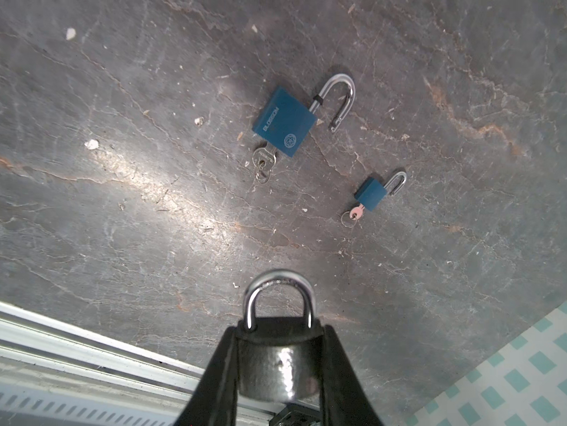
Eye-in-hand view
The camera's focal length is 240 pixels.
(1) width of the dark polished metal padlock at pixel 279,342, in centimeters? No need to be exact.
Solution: That'd be about 3 centimeters.
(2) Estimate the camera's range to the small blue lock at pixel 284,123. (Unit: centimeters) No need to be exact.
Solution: Around 17 centimeters.
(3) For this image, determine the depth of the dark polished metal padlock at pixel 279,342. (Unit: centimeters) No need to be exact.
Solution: Roughly 8 centimeters from the viewpoint.
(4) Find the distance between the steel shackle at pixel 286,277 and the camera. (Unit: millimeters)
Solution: Looks like 87 millimeters.
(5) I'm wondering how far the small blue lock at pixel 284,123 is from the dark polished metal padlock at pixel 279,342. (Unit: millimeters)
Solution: They're about 137 millimeters apart.
